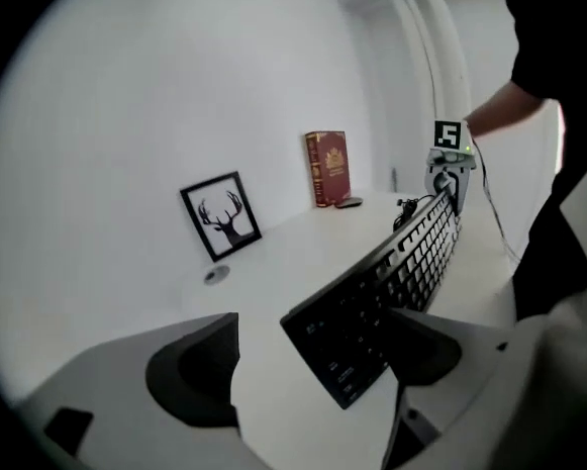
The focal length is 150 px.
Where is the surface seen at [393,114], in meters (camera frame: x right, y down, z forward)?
(0.629, -0.788, 0.712)

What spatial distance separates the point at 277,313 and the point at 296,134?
1.685ft

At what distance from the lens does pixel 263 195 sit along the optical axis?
0.45 meters

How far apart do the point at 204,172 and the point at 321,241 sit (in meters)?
0.33

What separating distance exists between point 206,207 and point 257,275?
207mm

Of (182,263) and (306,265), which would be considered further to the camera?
(182,263)

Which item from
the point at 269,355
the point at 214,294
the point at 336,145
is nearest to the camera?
the point at 269,355

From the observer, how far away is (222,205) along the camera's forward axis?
37.0 centimetres

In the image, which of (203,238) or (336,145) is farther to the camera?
(336,145)

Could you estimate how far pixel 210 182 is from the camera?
1.128 ft

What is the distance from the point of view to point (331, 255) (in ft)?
0.97

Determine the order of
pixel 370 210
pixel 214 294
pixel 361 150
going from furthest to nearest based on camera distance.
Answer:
1. pixel 361 150
2. pixel 370 210
3. pixel 214 294

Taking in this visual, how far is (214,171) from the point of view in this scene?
13.73 inches

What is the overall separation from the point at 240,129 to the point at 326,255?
38.9 centimetres

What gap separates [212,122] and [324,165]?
367 millimetres

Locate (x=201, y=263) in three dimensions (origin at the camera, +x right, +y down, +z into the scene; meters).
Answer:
(-0.245, 0.074, 0.376)

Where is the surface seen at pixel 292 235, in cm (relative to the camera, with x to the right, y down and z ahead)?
(-0.3, 0.0, 41.3)

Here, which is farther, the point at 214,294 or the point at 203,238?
the point at 203,238

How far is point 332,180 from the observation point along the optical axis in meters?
0.54

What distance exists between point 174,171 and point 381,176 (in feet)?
3.37

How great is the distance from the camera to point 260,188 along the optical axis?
1.430 ft

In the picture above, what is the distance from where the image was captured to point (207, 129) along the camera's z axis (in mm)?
309

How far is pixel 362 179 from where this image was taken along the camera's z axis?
730mm
